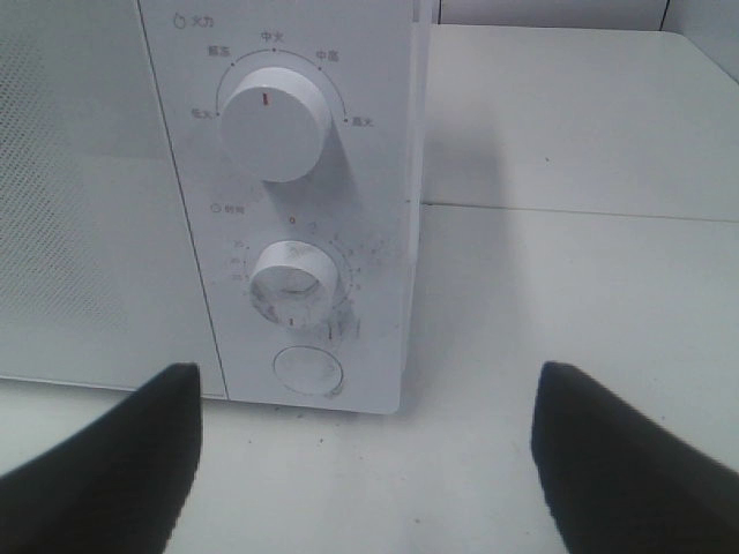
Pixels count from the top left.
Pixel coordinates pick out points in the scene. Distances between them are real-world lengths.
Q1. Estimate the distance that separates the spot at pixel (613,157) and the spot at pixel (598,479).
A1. roughly 0.557 meters

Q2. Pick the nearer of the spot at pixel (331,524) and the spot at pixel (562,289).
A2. Going with the spot at pixel (331,524).

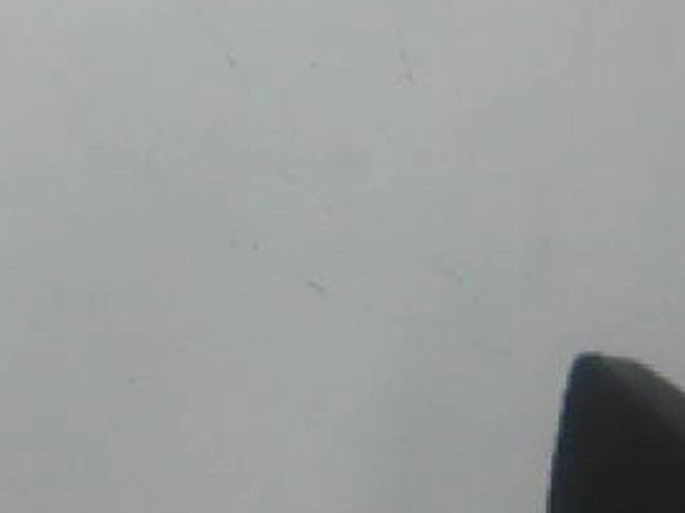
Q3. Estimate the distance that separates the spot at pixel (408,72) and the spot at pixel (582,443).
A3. roughly 0.316 meters

